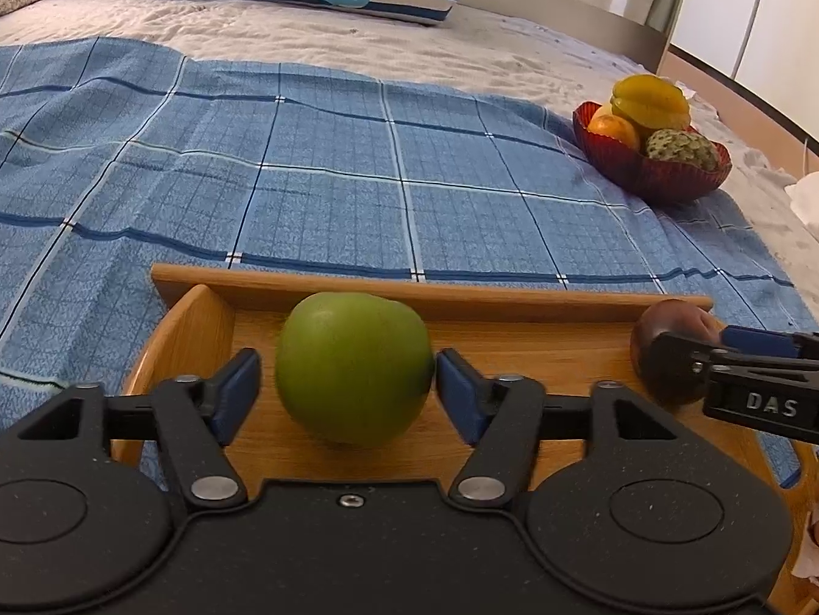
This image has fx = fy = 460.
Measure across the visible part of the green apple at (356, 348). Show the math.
Physical size ≈ 5.0 cm
Edges: (343, 445), (364, 293)
Size in the image = √((364 − 343)² + (445 − 293)²) = 153 px
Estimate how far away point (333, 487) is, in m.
0.062
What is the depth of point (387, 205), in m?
0.323
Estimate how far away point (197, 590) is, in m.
0.040
